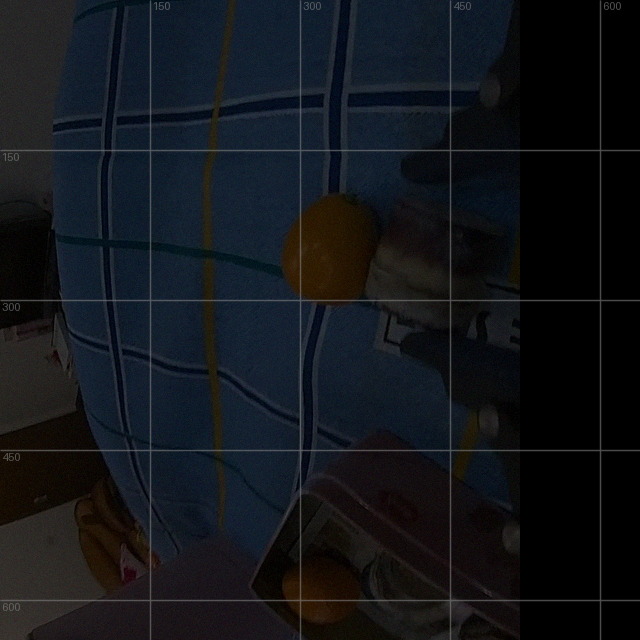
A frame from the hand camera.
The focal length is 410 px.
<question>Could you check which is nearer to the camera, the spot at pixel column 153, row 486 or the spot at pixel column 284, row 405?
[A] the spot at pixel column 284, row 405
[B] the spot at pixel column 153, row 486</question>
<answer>[A] the spot at pixel column 284, row 405</answer>
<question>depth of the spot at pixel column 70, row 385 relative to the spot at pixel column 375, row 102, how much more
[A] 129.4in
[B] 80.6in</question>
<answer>[A] 129.4in</answer>
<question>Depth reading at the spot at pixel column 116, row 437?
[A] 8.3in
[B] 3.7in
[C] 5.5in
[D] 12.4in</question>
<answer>[D] 12.4in</answer>
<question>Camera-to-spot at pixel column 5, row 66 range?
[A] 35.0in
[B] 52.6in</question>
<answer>[A] 35.0in</answer>
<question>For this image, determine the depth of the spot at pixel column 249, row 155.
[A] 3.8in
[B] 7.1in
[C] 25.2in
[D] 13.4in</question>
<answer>[B] 7.1in</answer>
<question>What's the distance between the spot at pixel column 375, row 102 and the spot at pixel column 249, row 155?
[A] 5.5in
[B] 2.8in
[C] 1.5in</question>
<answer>[B] 2.8in</answer>
